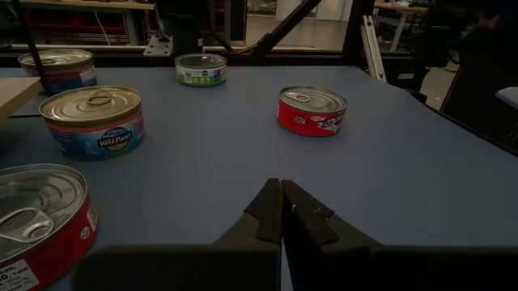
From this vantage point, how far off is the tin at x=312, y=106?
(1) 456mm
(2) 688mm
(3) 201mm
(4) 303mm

(4)

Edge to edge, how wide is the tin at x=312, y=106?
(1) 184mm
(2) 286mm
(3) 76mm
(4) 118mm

(3)

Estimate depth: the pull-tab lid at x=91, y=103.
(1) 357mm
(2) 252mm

(2)

